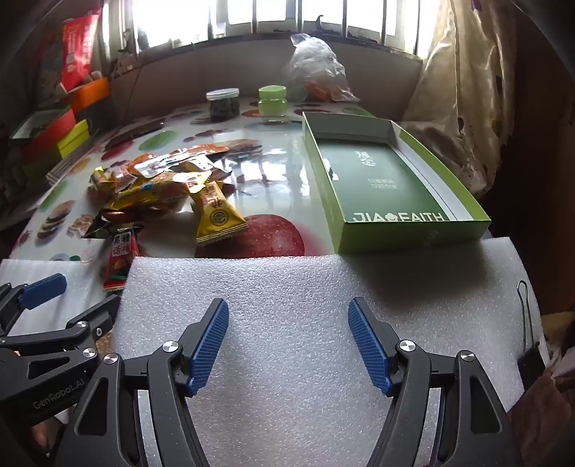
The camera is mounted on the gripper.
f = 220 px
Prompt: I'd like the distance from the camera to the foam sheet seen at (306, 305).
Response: 125 millimeters.

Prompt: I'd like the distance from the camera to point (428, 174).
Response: 223 millimeters.

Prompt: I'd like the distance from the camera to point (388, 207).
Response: 192 millimeters.

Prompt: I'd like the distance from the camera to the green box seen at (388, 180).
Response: 224 millimeters.

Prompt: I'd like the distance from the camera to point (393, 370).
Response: 63 millimeters.

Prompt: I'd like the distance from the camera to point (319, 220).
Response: 183 millimeters.

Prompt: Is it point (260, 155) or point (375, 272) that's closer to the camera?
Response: Point (375, 272).

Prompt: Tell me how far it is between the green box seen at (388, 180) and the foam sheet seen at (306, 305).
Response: 180 millimeters.

